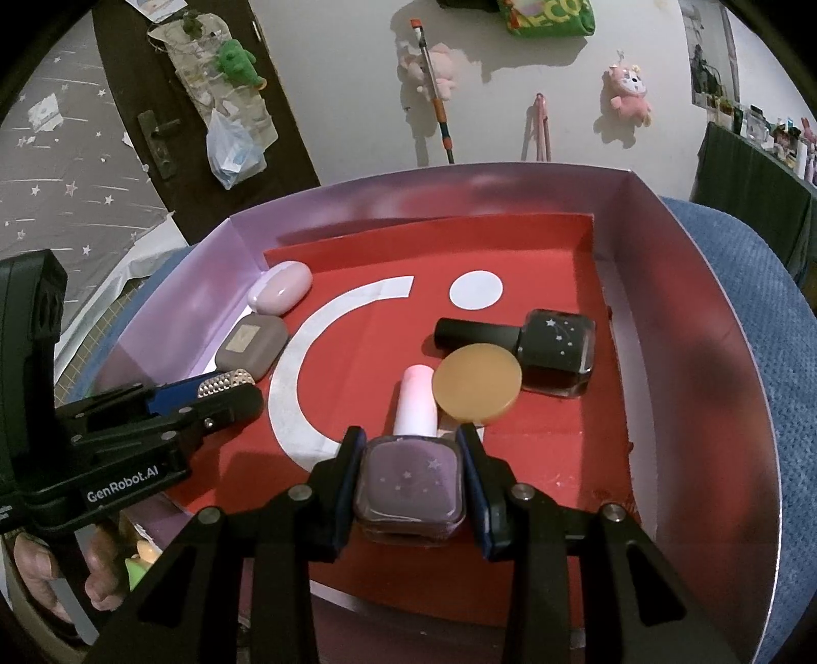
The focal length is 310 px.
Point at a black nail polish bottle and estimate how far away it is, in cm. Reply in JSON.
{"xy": [557, 350], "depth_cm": 12.1}
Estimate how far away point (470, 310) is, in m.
0.175
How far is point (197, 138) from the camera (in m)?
0.669
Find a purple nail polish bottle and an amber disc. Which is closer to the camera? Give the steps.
Purple nail polish bottle: pixel (411, 478), depth ≈ 9.3 cm
Amber disc: pixel (478, 384), depth ≈ 12.5 cm
Depths: 9.3 < 12.5
Answer: purple nail polish bottle
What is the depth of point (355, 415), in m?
0.152
